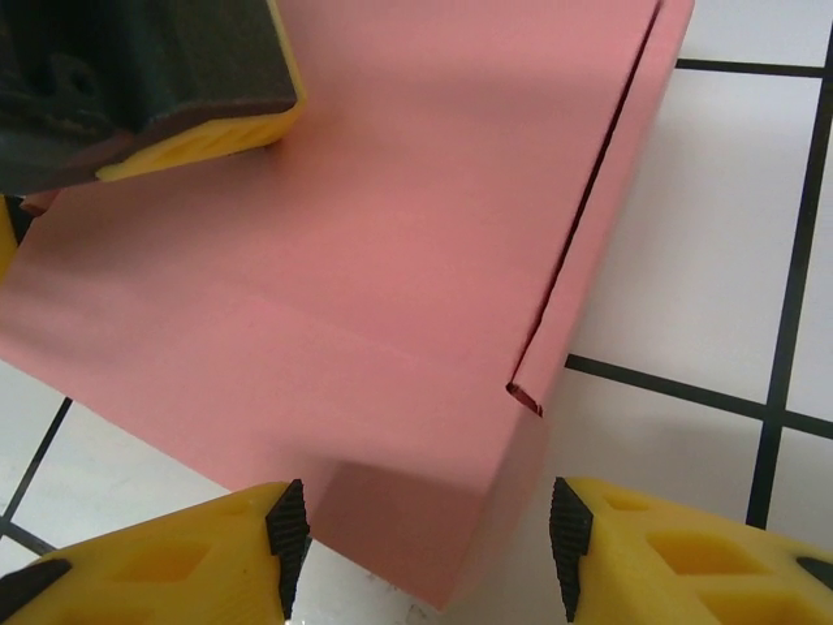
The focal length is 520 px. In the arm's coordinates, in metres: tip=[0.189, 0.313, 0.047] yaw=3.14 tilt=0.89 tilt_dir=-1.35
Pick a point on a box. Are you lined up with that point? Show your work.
Box: pixel (417, 521)
Spot straight below the gripper: (428, 507)
Gap right in the image ≈ -0.002 m
Gap up in the image ≈ -0.002 m
Image right, in the arm's axes = (cos(yaw), sin(yaw)) = (cos(3.14), sin(3.14)) = (-1.000, 0.002)
Image up, in the arm's axes = (-sin(yaw), cos(yaw)) = (-0.002, -1.000)
Move = gap right · image right + gap up · image up = -0.002 · (-1.000, 0.002) + (-0.002) · (-0.002, -1.000) = (0.002, 0.002) m
Target = tip + move = (0.189, 0.313) + (0.002, 0.002) = (0.191, 0.315) m
Length of the move = √(0.002² + 0.002²) = 0.003 m
Lined up (within 0.02 m)? 0.003 < 0.02, so yes
